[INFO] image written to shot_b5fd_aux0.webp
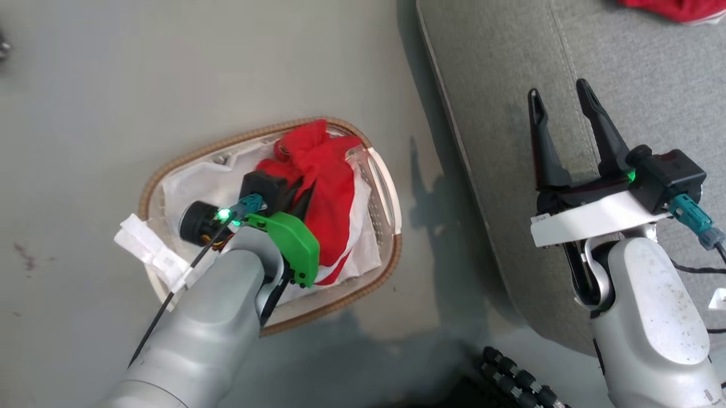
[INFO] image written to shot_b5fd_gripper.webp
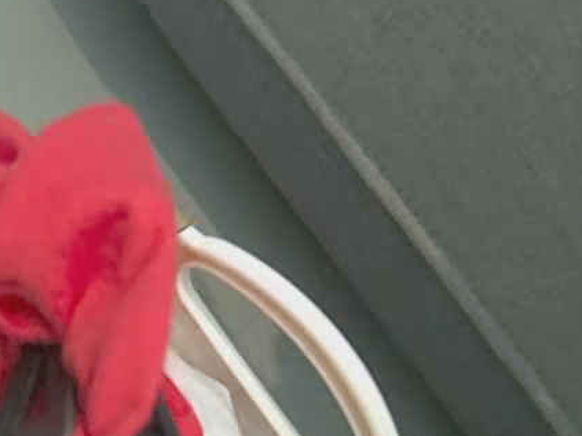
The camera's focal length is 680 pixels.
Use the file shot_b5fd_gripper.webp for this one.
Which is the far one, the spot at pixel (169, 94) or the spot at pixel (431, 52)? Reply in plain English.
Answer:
That's the spot at pixel (169, 94).
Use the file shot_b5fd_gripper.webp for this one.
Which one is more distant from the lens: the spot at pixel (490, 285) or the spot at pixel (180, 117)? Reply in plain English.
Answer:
The spot at pixel (180, 117), by depth.
